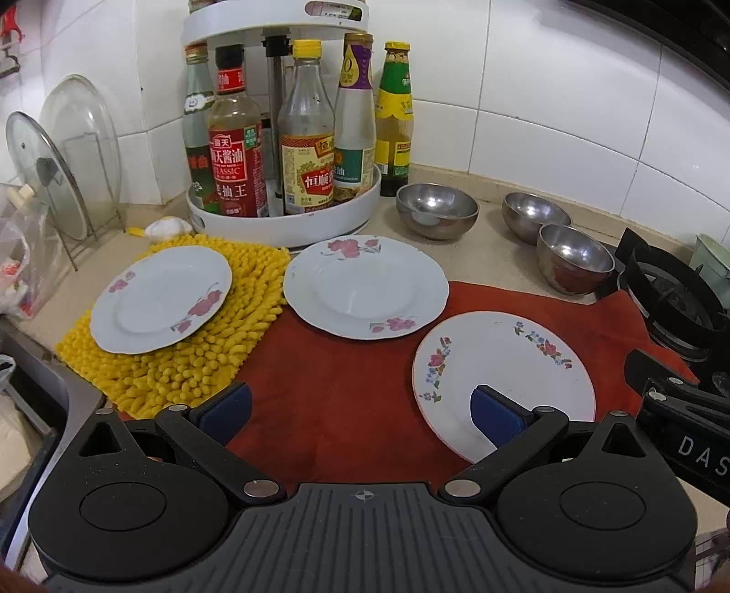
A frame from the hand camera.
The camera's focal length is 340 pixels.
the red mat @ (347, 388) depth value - 27.1cm
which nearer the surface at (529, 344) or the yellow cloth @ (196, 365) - the yellow cloth @ (196, 365)
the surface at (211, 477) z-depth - 6.4cm
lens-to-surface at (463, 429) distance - 23.6cm
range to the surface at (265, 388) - 26.5cm
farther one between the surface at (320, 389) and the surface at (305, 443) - the surface at (320, 389)
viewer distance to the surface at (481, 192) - 55.9cm
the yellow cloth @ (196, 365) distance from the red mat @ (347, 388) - 12.9cm
